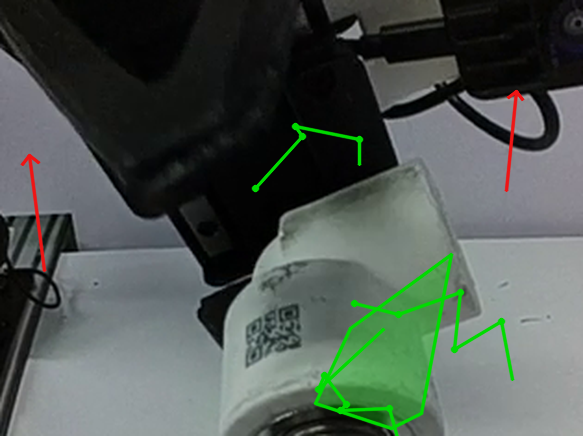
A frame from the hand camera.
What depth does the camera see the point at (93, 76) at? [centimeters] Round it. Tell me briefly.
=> Approximately 9 centimetres.
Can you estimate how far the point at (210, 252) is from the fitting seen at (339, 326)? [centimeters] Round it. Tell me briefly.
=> About 10 centimetres, straight-line.
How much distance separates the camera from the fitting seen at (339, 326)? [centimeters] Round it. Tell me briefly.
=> Roughly 10 centimetres from the viewpoint.
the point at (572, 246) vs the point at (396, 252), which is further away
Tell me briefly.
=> Probably the point at (572, 246).
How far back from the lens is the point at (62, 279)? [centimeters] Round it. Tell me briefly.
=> Roughly 68 centimetres.
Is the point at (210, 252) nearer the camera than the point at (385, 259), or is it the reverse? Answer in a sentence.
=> I'd say the point at (385, 259).
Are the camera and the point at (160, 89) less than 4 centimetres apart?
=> nope
